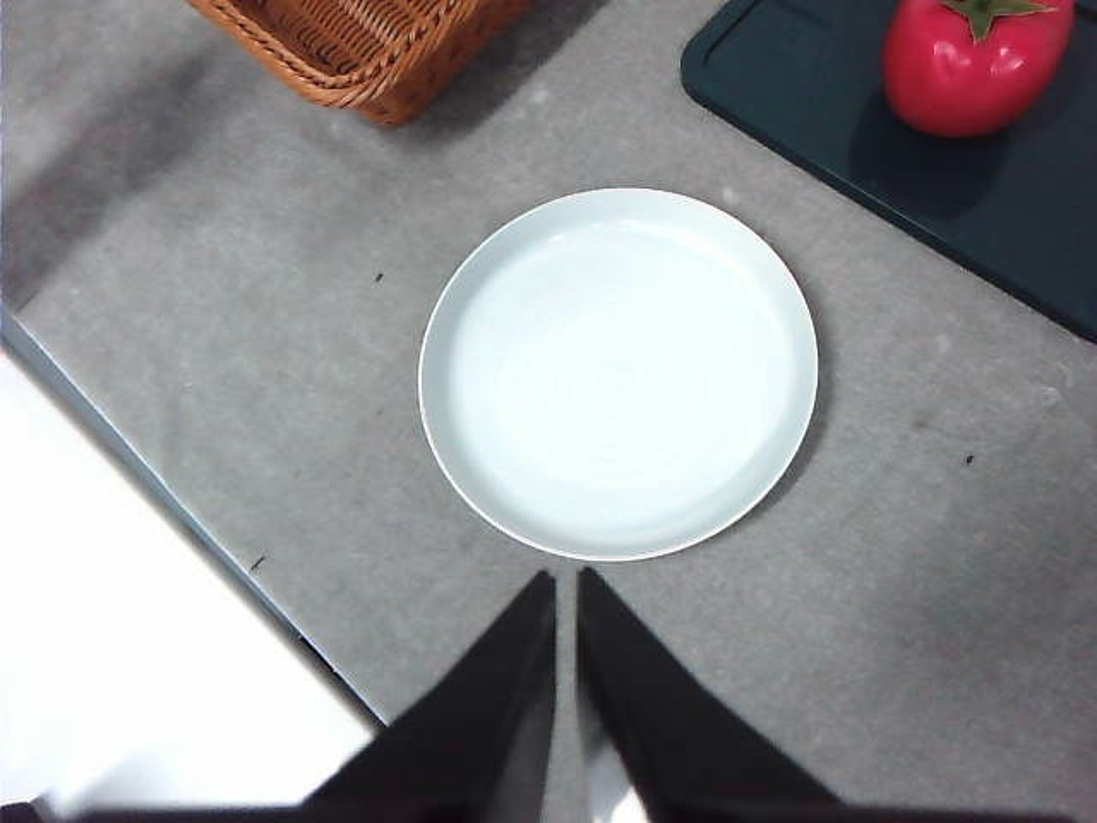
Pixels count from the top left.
I'm about to grab the plate. How wide is it? Round it.
19cm

Judging from the image, how far is the basket at pixel [379, 59] from the tomato at pixel [969, 64]? Round it.
27cm

